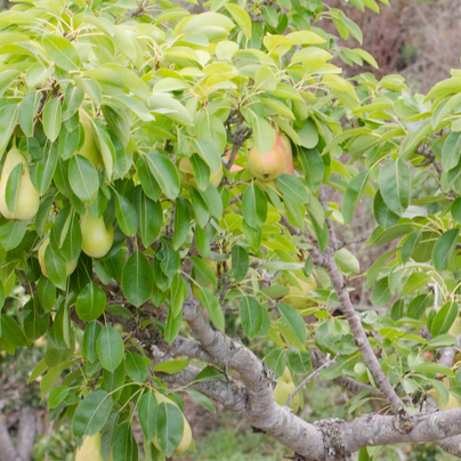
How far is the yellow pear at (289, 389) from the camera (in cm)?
514.5
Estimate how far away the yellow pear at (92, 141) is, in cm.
289.1
